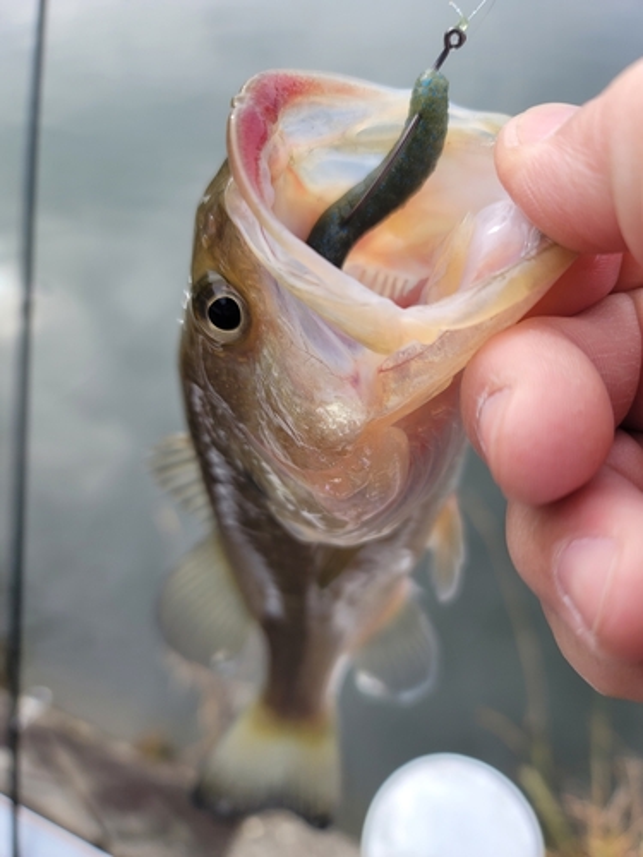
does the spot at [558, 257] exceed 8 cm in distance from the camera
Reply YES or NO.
YES
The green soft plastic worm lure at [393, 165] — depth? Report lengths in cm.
Roughly 12.7 cm from the viewpoint.
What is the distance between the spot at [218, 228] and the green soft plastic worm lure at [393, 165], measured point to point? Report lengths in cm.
Looks like 3.0 cm.
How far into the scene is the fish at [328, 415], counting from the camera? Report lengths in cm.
14.2 cm or so.
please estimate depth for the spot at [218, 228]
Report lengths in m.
The camera is 0.139 m from the spot at [218, 228].
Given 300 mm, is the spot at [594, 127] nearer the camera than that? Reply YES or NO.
YES
